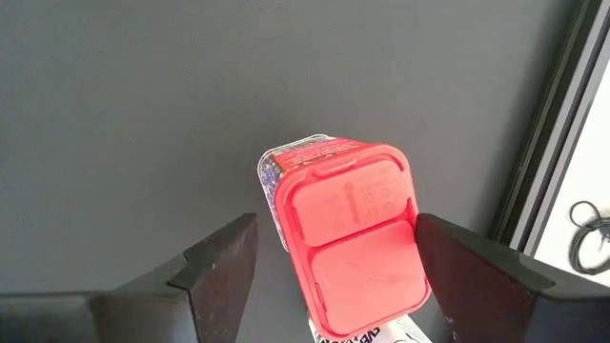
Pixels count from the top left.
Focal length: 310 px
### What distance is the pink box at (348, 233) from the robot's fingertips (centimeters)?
0.6cm

